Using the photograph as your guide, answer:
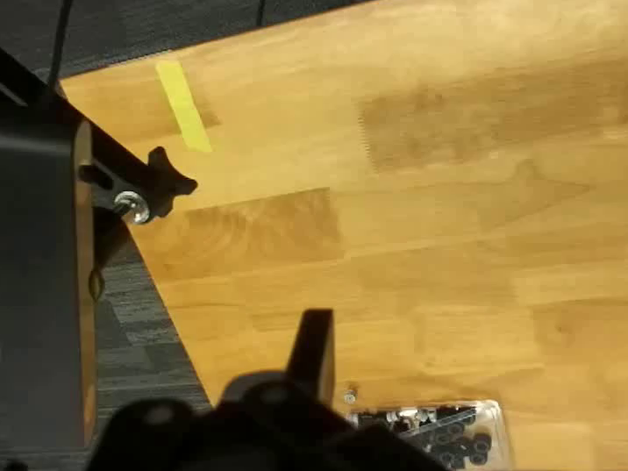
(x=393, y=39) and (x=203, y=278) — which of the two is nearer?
(x=393, y=39)

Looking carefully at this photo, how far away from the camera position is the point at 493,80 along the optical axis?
53.1cm

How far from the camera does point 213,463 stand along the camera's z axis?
0.11 m

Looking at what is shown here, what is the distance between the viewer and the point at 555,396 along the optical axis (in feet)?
2.15

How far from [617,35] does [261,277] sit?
41.2cm

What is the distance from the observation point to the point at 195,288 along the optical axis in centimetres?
73.1

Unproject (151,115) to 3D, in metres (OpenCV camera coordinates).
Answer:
(-0.155, -0.115, 0.646)

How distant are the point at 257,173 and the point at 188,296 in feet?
0.61

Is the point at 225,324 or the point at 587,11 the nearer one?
the point at 587,11

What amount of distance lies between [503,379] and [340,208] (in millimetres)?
254

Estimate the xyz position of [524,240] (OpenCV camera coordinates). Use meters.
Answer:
(0.198, 0.005, 0.587)

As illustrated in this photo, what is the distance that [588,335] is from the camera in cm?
61.2

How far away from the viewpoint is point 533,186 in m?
0.56

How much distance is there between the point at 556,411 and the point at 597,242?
0.21 m

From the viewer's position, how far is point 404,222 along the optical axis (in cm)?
61.5

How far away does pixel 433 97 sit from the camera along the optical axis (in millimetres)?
552

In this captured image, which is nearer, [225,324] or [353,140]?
[353,140]
